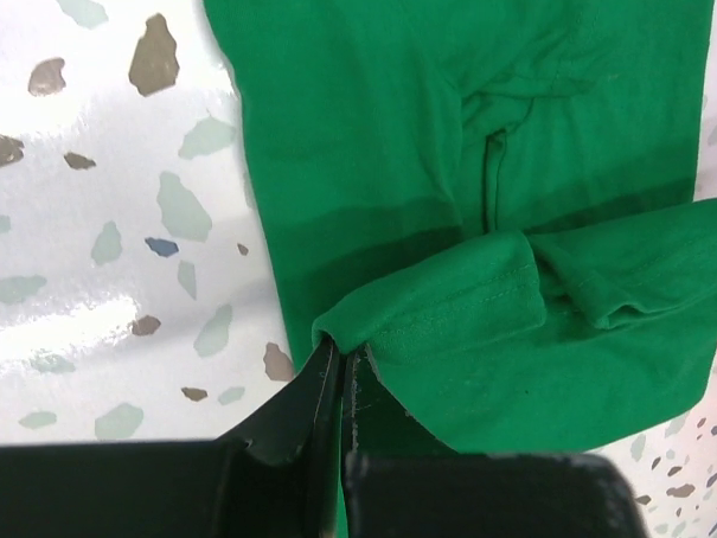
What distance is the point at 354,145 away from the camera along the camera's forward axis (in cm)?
17.3

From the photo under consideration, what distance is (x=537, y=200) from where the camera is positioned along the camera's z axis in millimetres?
207

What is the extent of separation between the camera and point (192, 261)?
0.174 meters

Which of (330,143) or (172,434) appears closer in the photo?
(330,143)

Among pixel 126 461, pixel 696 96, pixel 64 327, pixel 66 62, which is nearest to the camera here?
pixel 126 461

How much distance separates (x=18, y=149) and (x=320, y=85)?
0.100m

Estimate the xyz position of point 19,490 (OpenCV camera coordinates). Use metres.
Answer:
(-0.023, 0.015, 0.032)

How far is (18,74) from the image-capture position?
142mm

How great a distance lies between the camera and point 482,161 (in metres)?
0.193

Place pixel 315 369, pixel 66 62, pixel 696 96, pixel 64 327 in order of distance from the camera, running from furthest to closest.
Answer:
pixel 696 96, pixel 64 327, pixel 66 62, pixel 315 369

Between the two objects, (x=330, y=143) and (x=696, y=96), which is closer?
(x=330, y=143)

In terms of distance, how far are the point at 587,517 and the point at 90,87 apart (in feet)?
0.567

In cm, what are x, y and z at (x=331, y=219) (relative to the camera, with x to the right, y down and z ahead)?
(-1.0, -1.9, 17.9)

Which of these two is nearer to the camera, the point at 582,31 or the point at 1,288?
the point at 1,288

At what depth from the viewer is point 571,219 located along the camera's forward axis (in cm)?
21.6

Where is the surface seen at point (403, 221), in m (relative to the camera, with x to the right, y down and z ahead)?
(0.018, -0.019, 0.186)

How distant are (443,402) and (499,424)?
0.041 m

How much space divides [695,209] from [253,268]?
0.180 metres

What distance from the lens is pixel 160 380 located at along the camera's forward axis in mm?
184

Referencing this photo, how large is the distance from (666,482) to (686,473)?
0.78 inches

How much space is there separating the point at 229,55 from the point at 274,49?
0.050 feet

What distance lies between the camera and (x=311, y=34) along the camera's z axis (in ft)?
0.525

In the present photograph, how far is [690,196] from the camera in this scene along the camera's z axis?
23.9 cm
